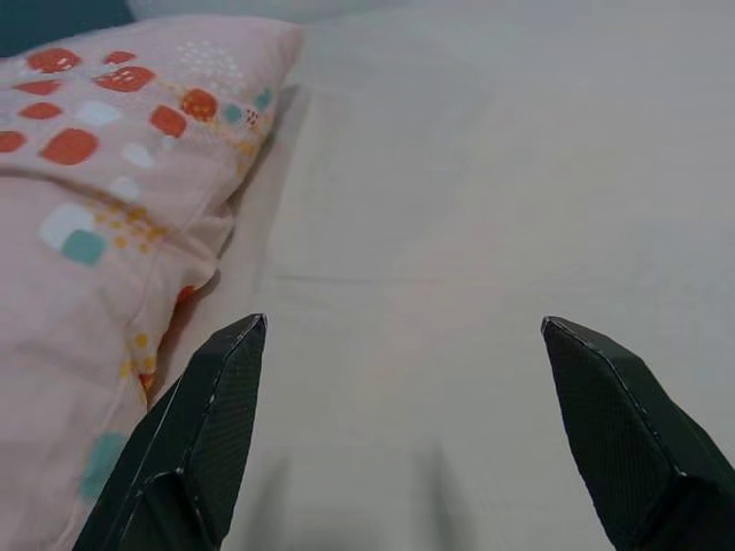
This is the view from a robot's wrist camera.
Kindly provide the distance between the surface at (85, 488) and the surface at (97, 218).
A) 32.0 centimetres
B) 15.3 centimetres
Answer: B
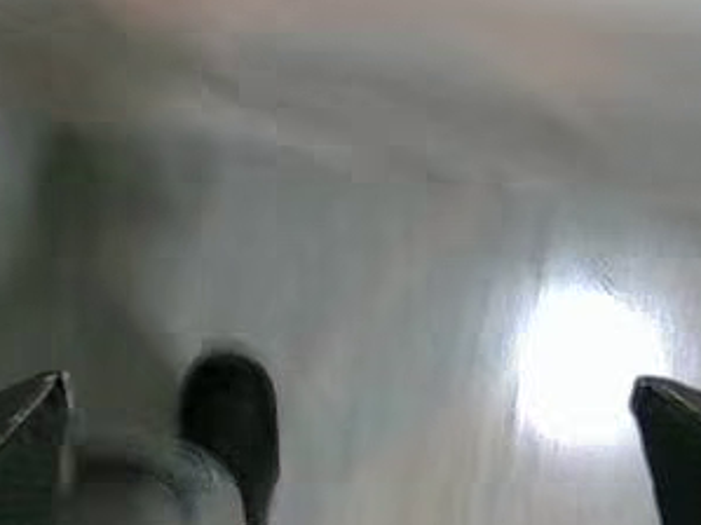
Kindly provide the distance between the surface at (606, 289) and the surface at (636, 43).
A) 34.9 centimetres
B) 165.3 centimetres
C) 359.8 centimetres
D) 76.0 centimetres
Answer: A
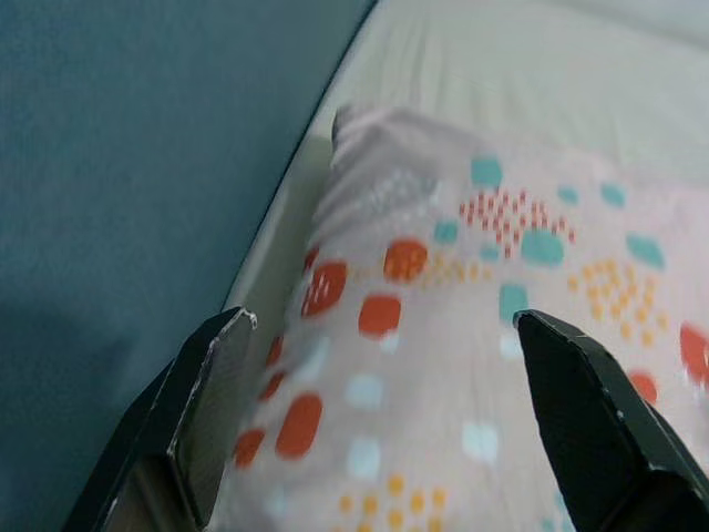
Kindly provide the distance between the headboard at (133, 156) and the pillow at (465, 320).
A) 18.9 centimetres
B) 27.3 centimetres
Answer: A
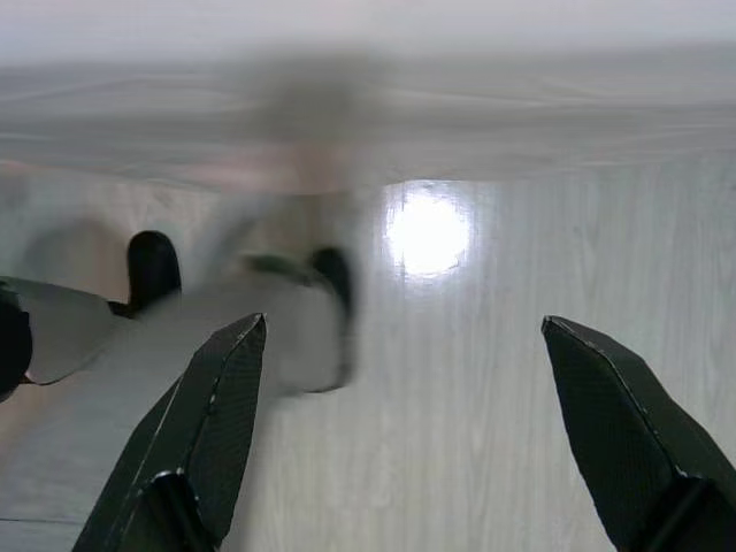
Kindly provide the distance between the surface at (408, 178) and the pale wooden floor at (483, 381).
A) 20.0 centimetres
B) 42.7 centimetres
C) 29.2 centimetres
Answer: C
